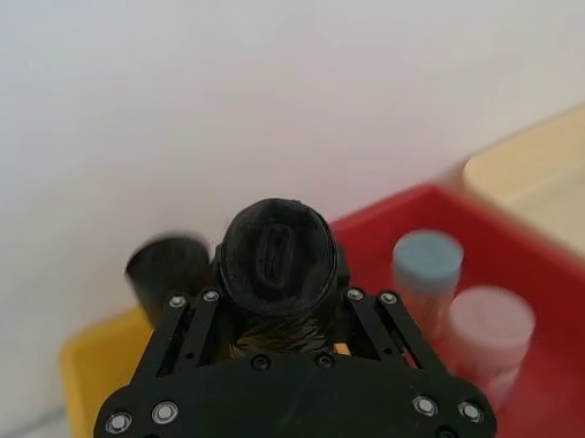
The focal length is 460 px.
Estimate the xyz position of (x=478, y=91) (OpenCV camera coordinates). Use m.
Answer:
(0.182, -0.125, 0.444)

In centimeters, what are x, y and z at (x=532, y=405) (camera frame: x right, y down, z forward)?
(16.9, 13.1, 32.7)

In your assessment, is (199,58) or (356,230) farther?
(356,230)

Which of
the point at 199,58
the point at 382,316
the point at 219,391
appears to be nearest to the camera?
the point at 219,391

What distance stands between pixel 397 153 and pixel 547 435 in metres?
0.247

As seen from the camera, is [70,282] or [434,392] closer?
[434,392]

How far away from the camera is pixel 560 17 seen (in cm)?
45.2

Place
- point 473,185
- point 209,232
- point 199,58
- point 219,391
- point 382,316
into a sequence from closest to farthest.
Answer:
1. point 219,391
2. point 382,316
3. point 199,58
4. point 209,232
5. point 473,185

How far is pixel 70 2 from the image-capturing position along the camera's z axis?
24.2 centimetres

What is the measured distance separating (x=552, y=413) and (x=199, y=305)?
29.0 cm

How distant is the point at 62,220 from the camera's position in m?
0.294

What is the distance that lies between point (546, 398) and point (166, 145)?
0.323 metres

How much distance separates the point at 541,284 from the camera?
371 mm

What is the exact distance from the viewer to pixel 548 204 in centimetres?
48.2

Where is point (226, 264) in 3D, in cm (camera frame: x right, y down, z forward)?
(-2.3, 1.6, 15.8)

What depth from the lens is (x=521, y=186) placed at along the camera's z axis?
501mm

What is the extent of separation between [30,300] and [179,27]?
0.211 metres

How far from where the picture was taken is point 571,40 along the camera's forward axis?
478mm

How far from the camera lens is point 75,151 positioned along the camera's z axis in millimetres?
278

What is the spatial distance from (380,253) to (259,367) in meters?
0.327

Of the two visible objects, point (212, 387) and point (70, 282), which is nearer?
point (212, 387)

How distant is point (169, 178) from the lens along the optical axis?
0.321m

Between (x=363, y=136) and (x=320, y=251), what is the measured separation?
0.257 metres
